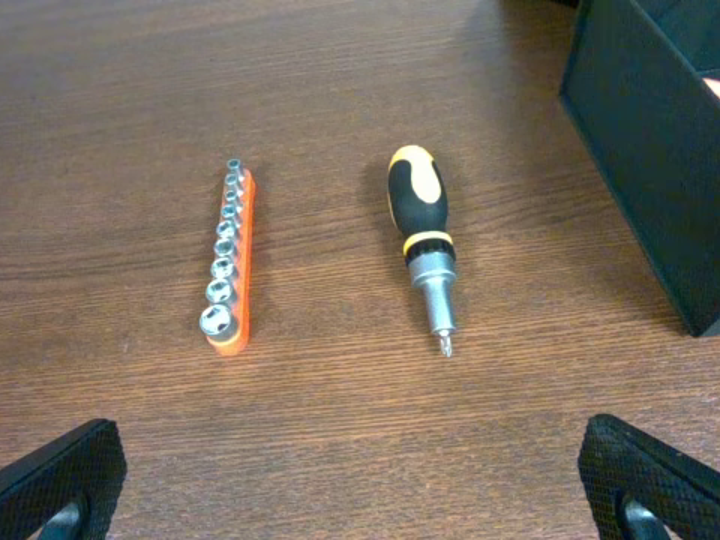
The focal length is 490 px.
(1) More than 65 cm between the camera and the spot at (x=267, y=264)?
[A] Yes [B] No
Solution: [B] No
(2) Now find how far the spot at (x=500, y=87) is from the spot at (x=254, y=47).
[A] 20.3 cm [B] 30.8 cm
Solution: [A] 20.3 cm
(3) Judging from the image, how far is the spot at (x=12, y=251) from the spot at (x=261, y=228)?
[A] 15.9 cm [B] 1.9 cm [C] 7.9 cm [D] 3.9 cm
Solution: [A] 15.9 cm
